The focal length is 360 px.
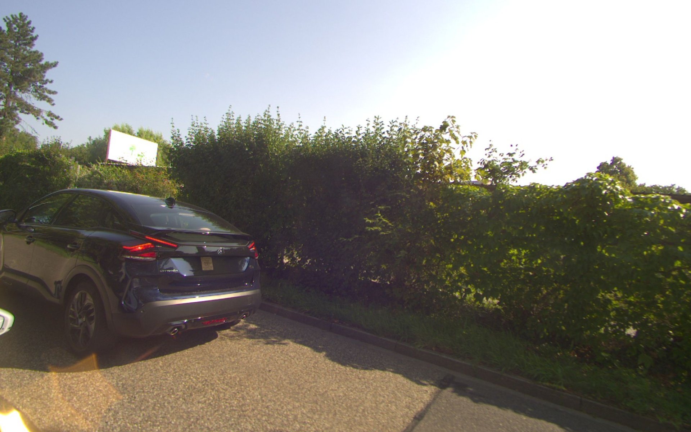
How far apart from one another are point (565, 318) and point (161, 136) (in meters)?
55.2

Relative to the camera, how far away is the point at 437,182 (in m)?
5.80

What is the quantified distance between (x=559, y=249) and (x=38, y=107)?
2073 inches

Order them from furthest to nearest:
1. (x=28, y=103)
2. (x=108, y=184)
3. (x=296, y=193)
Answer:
(x=28, y=103) → (x=108, y=184) → (x=296, y=193)

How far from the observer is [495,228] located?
499 cm

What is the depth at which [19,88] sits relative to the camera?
37126 mm

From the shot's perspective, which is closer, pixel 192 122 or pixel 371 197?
pixel 371 197

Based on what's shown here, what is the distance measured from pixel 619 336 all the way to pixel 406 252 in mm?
2869

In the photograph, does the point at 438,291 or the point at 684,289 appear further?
the point at 438,291

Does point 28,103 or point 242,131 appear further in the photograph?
point 28,103

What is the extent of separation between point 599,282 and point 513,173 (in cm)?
170

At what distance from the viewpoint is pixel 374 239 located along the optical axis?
19.4ft

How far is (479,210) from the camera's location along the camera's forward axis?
513cm

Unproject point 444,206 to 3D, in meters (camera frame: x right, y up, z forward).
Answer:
(1.48, 0.29, 5.40)

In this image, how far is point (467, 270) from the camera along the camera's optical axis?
5264 mm

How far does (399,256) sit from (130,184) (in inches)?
336

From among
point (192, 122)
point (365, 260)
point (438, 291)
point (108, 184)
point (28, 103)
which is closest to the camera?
point (438, 291)

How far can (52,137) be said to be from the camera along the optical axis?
13576 mm

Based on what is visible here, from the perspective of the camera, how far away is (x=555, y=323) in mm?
4677

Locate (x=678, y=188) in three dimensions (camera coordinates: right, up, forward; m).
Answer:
(38.50, 4.14, 41.19)

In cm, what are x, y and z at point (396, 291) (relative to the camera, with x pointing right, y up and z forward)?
(81, -103, 575)

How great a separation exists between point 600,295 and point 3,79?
49.6 m

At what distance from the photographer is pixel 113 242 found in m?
3.23
